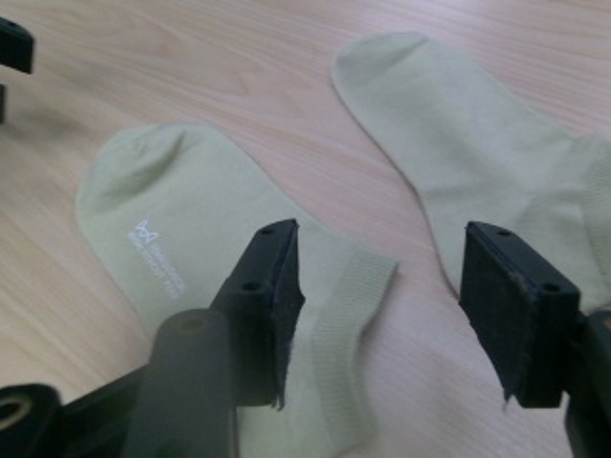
Q1. What's the distance between point [201, 98] and point [189, 292], in cm?
A1. 12.7

Q2. What's the distance between point [174, 300] and point [83, 325], in cm?
A2. 3.7

Q3. What's the distance between point [54, 67] and point [281, 151], in cm?
A3. 19.4

Q4. How far away does point [83, 325] sit from the point where this was shot, in cm?
A4. 17.2

Q5. If you measured from the camera, would point [174, 300] or point [281, 151] be closer?
A5. point [174, 300]

